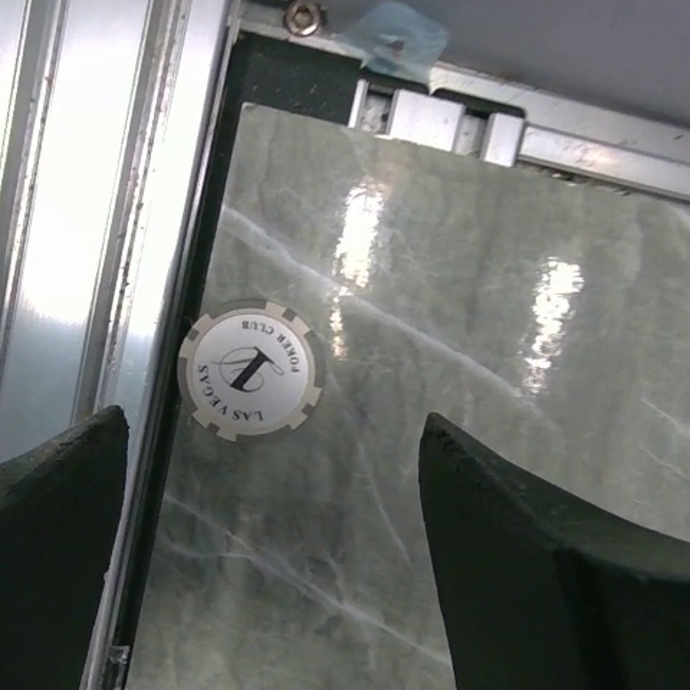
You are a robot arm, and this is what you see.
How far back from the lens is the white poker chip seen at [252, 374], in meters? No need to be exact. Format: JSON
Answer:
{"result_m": 0.17}
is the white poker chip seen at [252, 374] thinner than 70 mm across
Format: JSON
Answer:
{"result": true}
